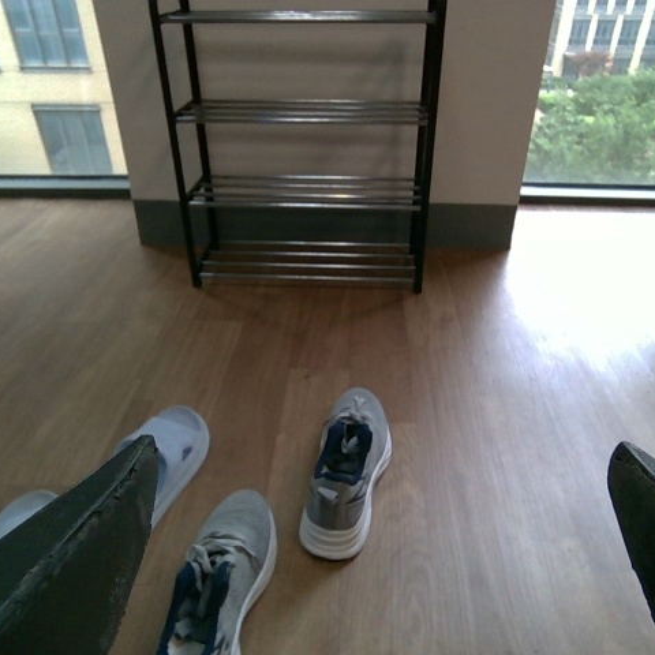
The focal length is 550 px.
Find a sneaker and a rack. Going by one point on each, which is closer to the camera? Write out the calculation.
Sneaker: at (356, 437), depth ≈ 68.2 cm
Rack: at (326, 262), depth ≈ 129.1 cm
Compare the depths: 68.2 < 129.1
Answer: sneaker
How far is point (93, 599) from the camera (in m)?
0.08
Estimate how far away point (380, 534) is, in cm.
66.7
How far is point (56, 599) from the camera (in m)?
0.07
